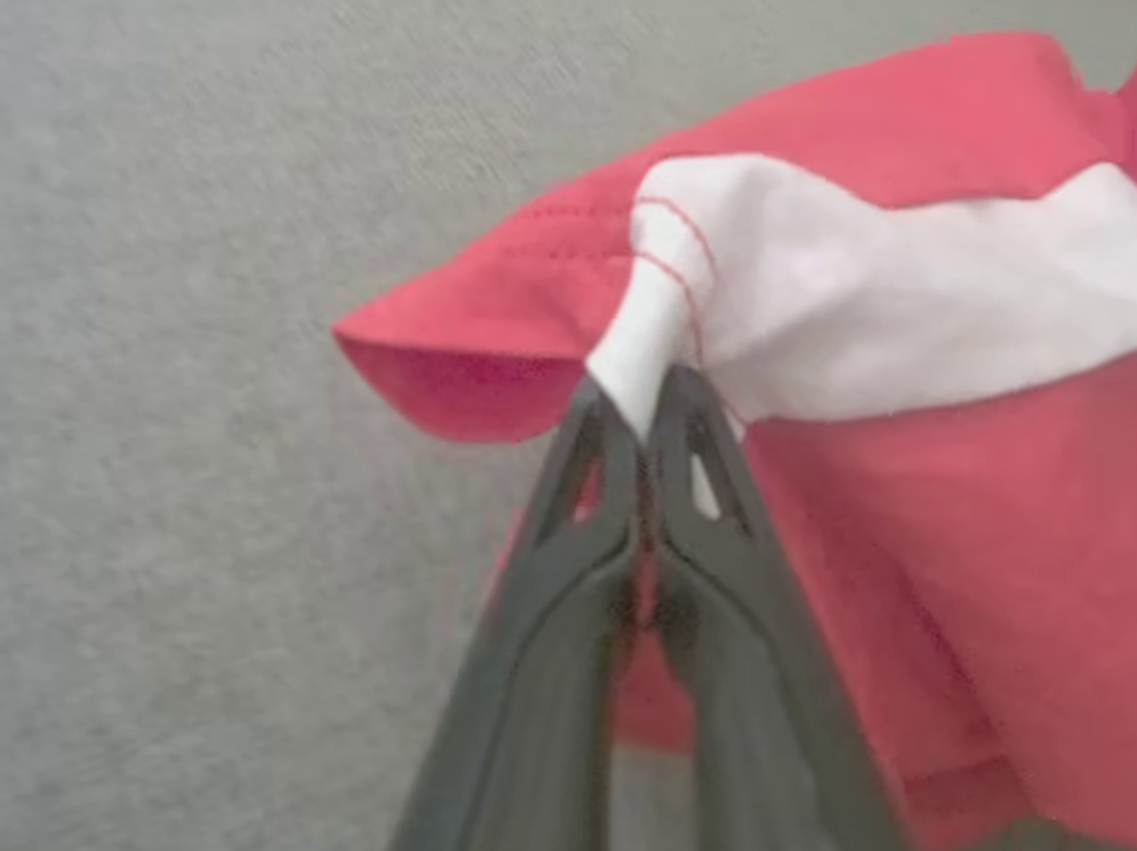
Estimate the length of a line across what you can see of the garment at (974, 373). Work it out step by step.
Real span ~ 12.1 cm
Opposite edges: (869, 65), (1134, 843)
Apparent span = sqrt((1134 - 869)**2 + (843 - 65)**2) = 822 px
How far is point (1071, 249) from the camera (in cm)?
13.5
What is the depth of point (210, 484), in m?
0.158
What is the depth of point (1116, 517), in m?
0.115
